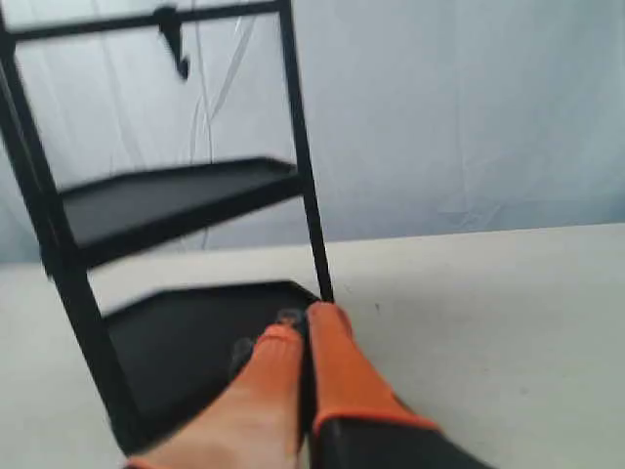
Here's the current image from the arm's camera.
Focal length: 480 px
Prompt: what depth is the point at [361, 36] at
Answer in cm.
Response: approximately 65.1 cm

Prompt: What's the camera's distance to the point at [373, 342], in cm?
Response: approximately 48.9 cm

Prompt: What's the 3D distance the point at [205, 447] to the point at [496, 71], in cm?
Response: approximately 66.4 cm

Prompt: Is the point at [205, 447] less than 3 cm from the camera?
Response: no

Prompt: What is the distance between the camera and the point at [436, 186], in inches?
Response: approximately 27.9 in

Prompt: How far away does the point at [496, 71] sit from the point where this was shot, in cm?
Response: approximately 63.5 cm

